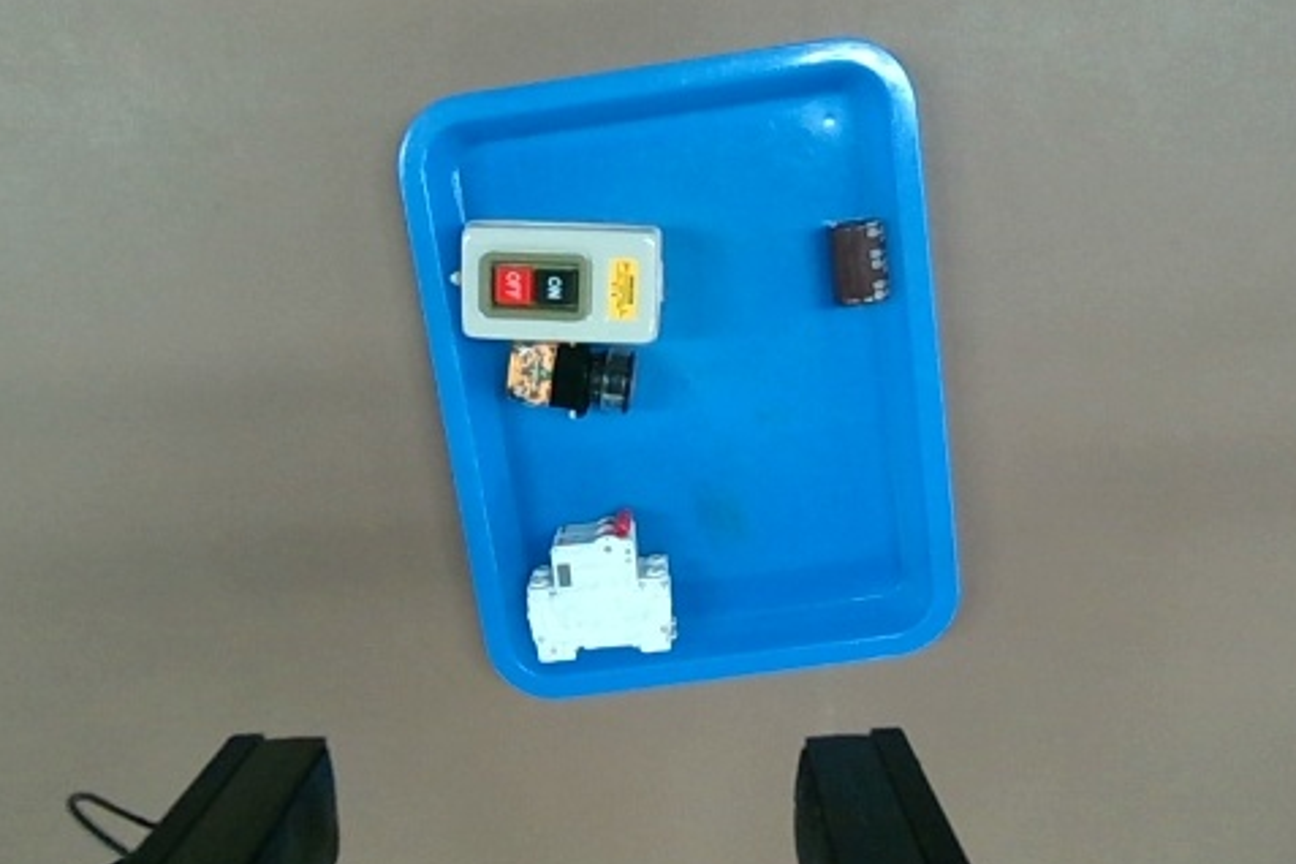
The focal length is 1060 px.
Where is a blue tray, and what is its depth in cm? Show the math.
Pixel: (778, 460)
Opposite edges: (647, 69), (731, 674)
Size in pixels = √((731 - 647)² + (674 - 69)²) = 611 px
Actual size ≈ 32.8 cm
Depth = focal length × actual size / size in pixels = 1060 × 32.8 / 611 = 56.9 cm
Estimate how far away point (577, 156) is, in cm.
55.9
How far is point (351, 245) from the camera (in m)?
0.57
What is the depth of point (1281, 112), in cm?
54.7
